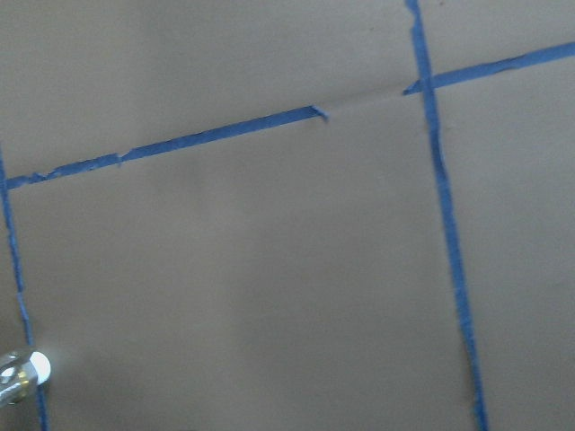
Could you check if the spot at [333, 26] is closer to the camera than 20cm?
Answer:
Nope
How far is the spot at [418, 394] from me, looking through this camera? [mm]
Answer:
That's 334mm.
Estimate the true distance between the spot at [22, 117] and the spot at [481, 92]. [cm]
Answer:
40.7cm or so.
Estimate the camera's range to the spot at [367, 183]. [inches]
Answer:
Estimated at 13.2in.
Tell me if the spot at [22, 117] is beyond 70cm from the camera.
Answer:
Nope
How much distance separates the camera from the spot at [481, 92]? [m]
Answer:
It's 0.317m away.
